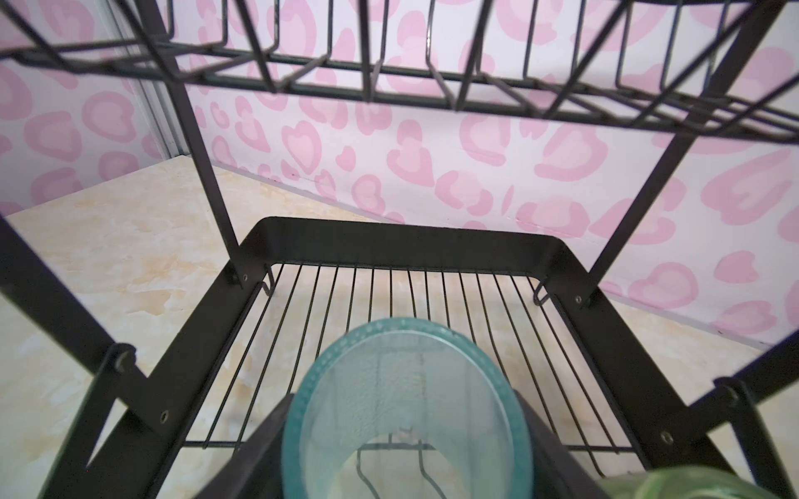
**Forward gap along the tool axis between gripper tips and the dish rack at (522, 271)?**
0.186 m

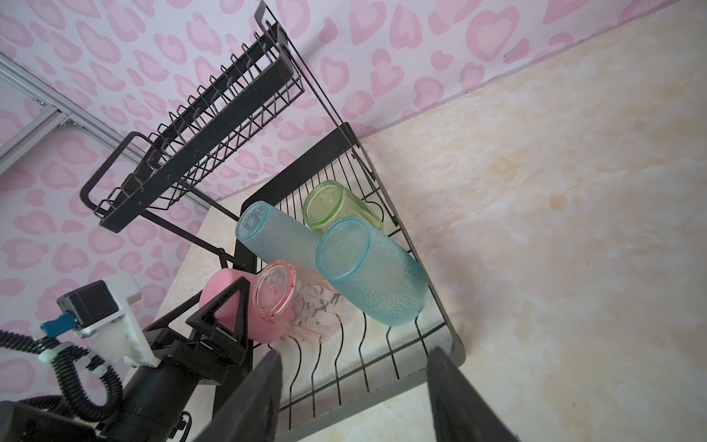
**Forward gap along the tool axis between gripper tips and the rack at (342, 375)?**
0.117 m

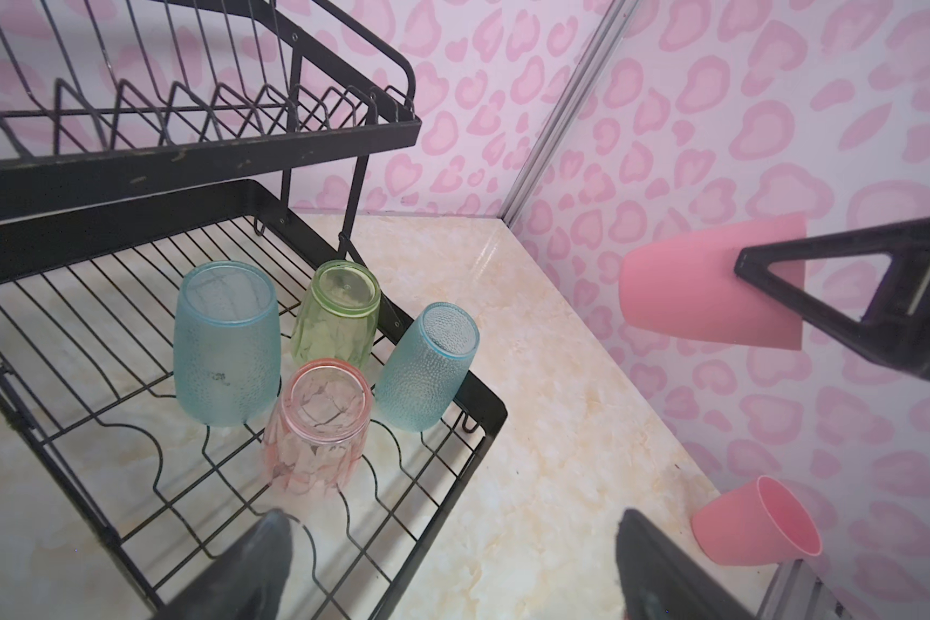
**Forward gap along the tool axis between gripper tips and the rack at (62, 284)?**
0.251 m

